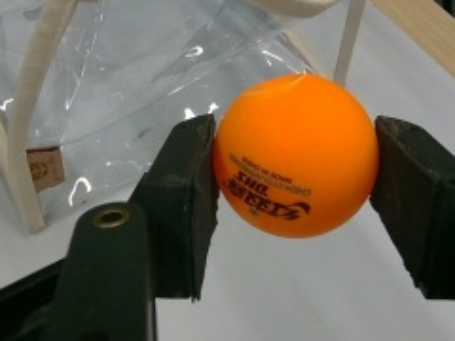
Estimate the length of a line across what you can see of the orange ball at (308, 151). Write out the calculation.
Physical span ≈ 3.3 cm
Edge pixels: (218, 182), (374, 130)
Span in the image = √((374 - 218)² + (182 - 130)²) = 164 px
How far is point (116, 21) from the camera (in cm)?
36.1
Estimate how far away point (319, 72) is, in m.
0.352
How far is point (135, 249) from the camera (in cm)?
6.0
